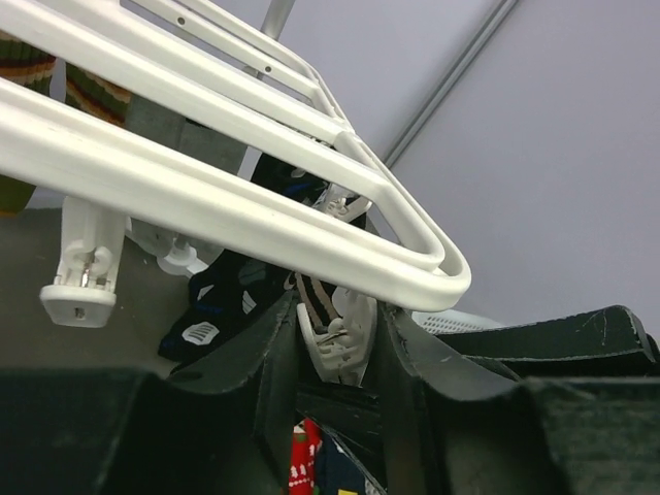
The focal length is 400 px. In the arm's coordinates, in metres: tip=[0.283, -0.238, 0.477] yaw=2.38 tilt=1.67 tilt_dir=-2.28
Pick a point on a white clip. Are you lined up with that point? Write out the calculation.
White clip: pixel (335, 345)
Spot straight below the gripper: (337, 300)
Gap right in the picture ≈ 0.002 m
Gap up in the picture ≈ -0.018 m
Picture right, in the arm's axes = (cos(yaw), sin(yaw)) = (cos(2.38), sin(2.38)) = (-0.724, 0.690)
Picture up, in the arm's axes = (-sin(yaw), cos(yaw)) = (-0.690, -0.724)
Move = gap right × picture right + gap up × picture up = 0.002 × (-0.724, 0.690) + (-0.018) × (-0.690, -0.724) = (0.011, 0.014) m
Goal = tip + move = (0.283, -0.238) + (0.011, 0.014) = (0.294, -0.224) m
Distance to move = √(0.011² + 0.014²) = 0.018 m
Lined up (within 0.02 m)? 0.018 < 0.02, so yes
